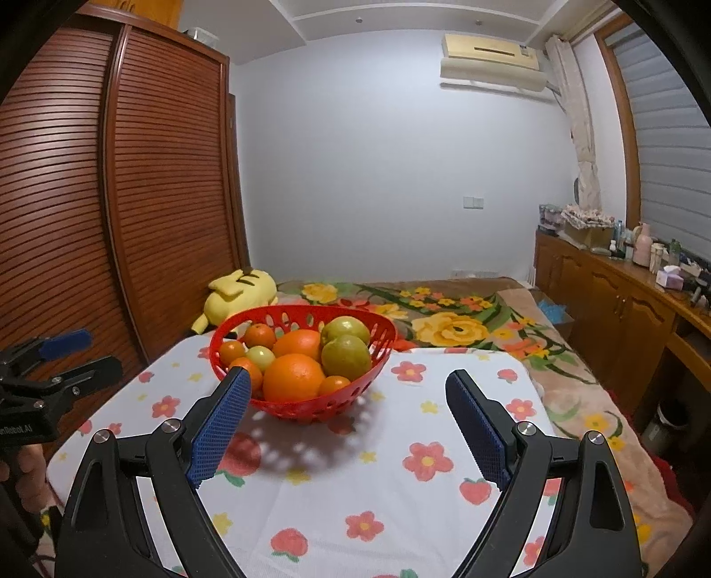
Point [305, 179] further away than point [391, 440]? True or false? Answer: True
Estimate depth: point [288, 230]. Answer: 2.28 metres
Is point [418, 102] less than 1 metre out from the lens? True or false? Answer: False
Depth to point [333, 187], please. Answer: 2.08 metres
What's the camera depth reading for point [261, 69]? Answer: 1.73 metres
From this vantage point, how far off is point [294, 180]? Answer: 2.10 metres
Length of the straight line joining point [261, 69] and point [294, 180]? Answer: 1.18 metres
